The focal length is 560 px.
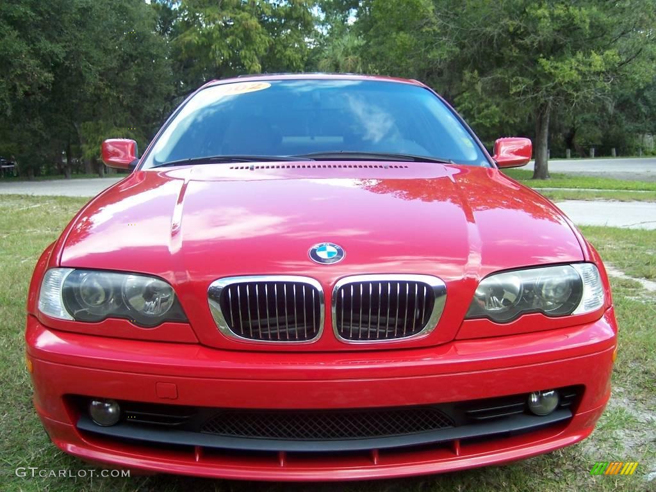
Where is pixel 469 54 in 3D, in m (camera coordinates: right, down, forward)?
(4.59, -6.24, 18.12)

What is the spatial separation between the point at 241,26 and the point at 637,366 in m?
24.3

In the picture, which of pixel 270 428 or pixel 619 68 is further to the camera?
pixel 619 68

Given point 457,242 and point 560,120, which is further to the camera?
point 560,120

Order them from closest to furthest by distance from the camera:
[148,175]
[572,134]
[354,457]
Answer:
1. [354,457]
2. [148,175]
3. [572,134]

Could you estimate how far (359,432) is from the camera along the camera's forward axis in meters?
1.66

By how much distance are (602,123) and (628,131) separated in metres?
1.97

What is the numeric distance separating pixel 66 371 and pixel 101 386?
0.12 m

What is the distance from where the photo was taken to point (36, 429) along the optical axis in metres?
2.34

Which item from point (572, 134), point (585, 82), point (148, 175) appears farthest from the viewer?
point (572, 134)

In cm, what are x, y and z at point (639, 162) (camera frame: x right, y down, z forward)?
(1778, -478, 3186)

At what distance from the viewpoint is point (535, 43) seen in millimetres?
15961

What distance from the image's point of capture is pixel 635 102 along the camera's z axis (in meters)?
42.0

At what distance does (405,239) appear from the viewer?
1.73 m

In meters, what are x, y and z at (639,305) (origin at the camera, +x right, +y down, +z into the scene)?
(2.13, 0.41, 3.81)

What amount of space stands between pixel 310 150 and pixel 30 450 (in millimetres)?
1737

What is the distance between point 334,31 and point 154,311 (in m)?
40.0

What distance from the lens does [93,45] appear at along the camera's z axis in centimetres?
2022

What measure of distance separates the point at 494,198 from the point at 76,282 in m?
1.50

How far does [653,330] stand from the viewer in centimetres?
336

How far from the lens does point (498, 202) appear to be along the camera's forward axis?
6.81 feet

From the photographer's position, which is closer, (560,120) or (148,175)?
(148,175)

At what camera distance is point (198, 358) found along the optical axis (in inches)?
62.1
